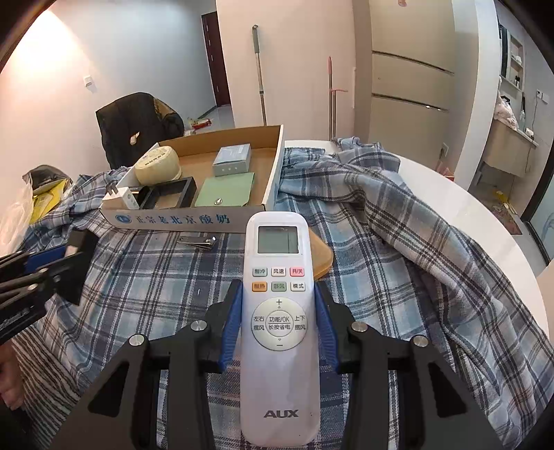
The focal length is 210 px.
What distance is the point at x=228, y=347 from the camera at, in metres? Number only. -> 0.074
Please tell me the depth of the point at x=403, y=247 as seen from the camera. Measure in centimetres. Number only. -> 15.9
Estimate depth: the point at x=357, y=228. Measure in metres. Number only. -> 0.203
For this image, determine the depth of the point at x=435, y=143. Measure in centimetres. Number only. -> 96.1
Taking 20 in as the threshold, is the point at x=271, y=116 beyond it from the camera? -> Yes.
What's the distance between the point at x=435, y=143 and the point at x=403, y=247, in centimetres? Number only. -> 130.8
